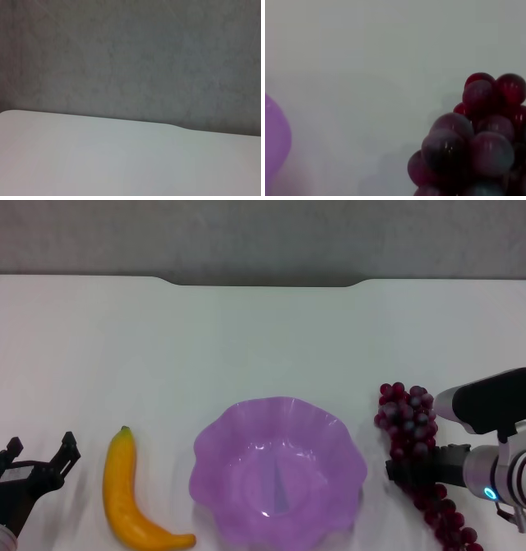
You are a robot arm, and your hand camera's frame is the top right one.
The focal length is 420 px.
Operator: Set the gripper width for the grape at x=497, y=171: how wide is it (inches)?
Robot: 0.7
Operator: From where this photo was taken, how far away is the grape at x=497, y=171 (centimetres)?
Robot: 17.7
